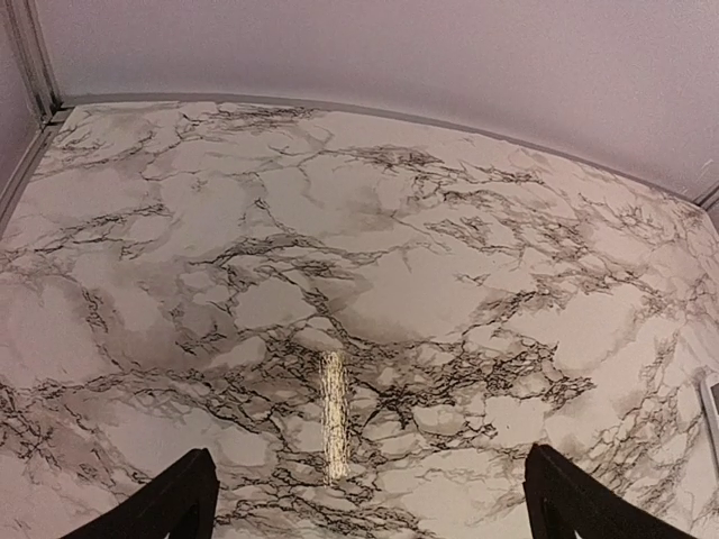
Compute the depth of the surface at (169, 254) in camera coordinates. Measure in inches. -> ~10.6 inches
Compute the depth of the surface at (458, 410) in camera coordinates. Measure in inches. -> ~10.3 inches
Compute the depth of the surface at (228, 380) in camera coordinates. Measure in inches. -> ~9.2 inches
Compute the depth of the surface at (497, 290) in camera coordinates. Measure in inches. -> ~12.8 inches
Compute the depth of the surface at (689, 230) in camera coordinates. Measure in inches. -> ~19.8 inches
